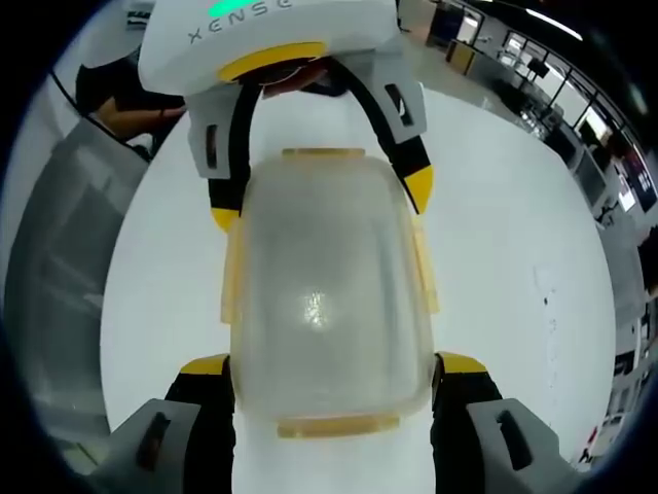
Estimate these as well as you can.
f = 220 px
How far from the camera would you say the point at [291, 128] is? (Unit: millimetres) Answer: ~265 millimetres
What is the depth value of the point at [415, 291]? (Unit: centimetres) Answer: ~14.8 centimetres
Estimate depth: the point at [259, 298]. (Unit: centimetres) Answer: ~14.4 centimetres
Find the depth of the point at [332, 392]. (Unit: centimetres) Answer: ~12.2 centimetres
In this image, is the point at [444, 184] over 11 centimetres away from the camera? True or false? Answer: true
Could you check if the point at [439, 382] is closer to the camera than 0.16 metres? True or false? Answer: true
